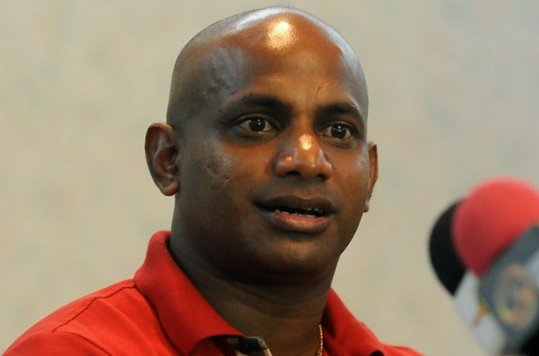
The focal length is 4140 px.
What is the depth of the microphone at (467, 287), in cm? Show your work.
Edges: (446, 208), (496, 355)
True size across the line of sight ≈ 9.0 cm
Size in the image = √((496 - 446)² + (355 - 208)²) = 155 px
Depth = focal length × true size / size in the image = 4140 × 9.0 / 155 = 240.4 cm
